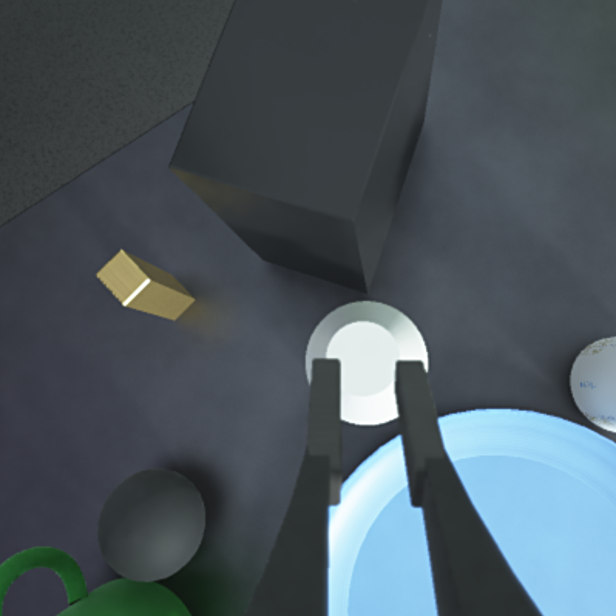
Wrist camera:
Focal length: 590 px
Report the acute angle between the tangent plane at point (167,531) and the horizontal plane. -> ~37°
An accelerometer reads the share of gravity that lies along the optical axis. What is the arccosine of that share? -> ~10°
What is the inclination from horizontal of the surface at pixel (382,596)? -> ~0°
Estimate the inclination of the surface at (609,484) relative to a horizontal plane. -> ~21°
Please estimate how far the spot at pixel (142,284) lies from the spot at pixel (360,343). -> ~12.7 cm
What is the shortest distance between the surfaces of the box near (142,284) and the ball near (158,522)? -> ~8.6 cm
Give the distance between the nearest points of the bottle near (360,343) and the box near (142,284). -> ~8.9 cm
